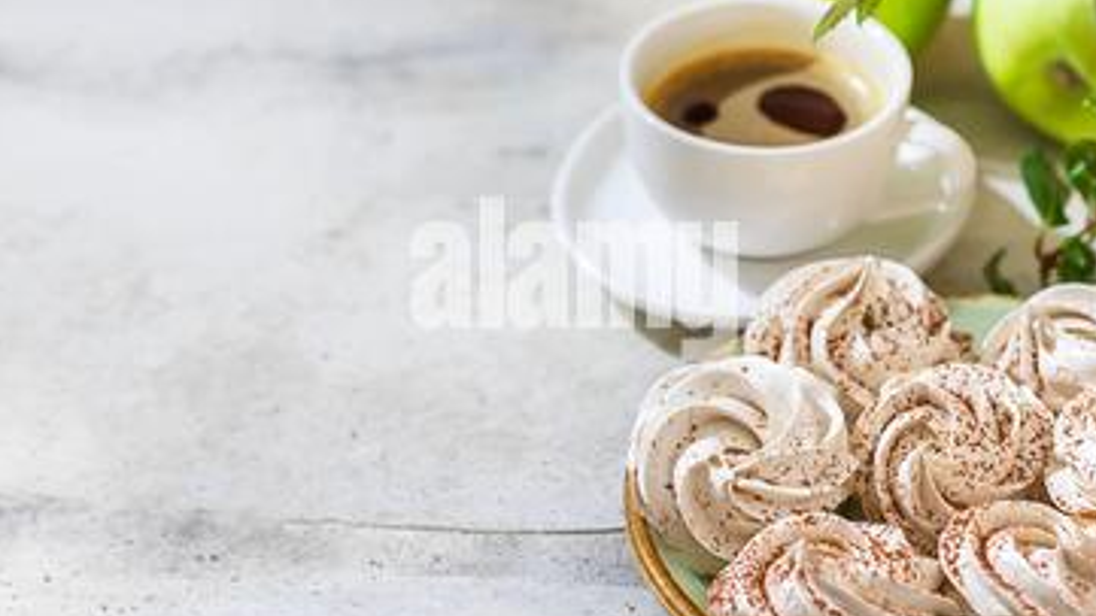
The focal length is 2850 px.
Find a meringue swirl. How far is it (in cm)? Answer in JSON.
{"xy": [839, 605], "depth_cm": 76.4}
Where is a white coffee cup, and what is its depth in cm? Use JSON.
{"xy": [766, 174], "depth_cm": 89.5}
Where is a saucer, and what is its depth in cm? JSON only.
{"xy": [730, 280], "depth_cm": 92.4}
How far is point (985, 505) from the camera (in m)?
0.79
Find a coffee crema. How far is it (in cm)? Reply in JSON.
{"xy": [763, 95], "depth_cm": 94.8}
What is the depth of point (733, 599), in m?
0.77
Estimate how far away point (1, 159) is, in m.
1.01
